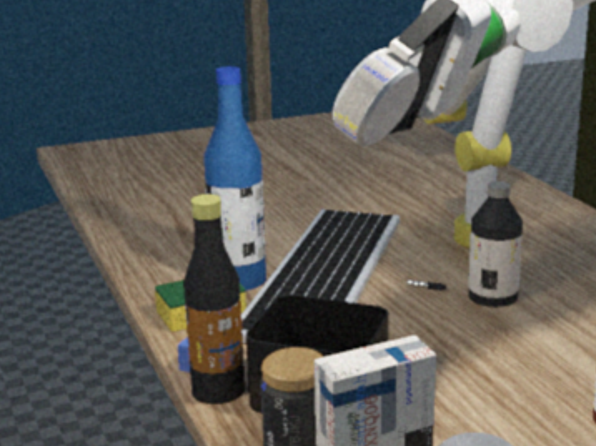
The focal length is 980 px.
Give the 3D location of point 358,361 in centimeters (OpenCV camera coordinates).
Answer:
(5.2, 11.9, 83.6)

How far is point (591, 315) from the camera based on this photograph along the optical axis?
4.140 feet

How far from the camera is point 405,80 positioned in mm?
840

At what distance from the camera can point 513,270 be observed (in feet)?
4.20

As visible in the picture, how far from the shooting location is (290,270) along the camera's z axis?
1.38 metres

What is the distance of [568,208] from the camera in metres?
1.62

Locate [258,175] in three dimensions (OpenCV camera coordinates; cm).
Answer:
(-5.1, -6.4, 132.4)

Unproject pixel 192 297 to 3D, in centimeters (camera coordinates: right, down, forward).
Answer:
(-11.1, 7.8, 105.9)

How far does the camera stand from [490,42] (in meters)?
0.94

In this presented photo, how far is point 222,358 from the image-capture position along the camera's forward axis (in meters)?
1.08

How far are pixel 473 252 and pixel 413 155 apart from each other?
64.2cm

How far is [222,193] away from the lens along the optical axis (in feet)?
4.31

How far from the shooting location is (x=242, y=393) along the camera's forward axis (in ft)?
3.66
